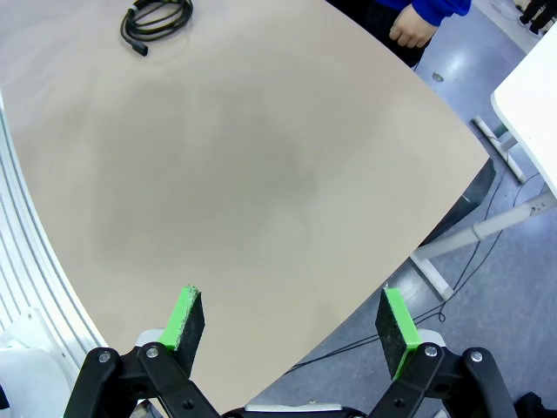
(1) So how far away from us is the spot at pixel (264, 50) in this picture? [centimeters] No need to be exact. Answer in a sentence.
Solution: Relative to the camera, the spot at pixel (264, 50) sits at a depth of 44 centimeters.
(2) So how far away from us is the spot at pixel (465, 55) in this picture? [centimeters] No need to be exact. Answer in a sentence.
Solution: Relative to the camera, the spot at pixel (465, 55) sits at a depth of 184 centimeters.
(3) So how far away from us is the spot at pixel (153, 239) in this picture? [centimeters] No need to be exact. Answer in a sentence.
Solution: Relative to the camera, the spot at pixel (153, 239) sits at a depth of 34 centimeters.
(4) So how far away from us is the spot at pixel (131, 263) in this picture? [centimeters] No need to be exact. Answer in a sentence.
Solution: Relative to the camera, the spot at pixel (131, 263) sits at a depth of 33 centimeters.
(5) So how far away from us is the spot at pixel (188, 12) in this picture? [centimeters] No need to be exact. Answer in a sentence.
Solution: Relative to the camera, the spot at pixel (188, 12) sits at a depth of 44 centimeters.
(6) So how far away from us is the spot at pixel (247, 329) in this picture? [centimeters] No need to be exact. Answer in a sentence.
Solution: Relative to the camera, the spot at pixel (247, 329) sits at a depth of 33 centimeters.
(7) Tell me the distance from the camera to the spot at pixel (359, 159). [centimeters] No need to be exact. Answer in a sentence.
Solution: Along the camera's viewing axis, the spot at pixel (359, 159) is 40 centimeters out.
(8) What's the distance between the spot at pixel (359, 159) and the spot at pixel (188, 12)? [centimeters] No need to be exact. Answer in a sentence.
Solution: distance from the spot at pixel (359, 159) to the spot at pixel (188, 12) is roughly 38 centimeters
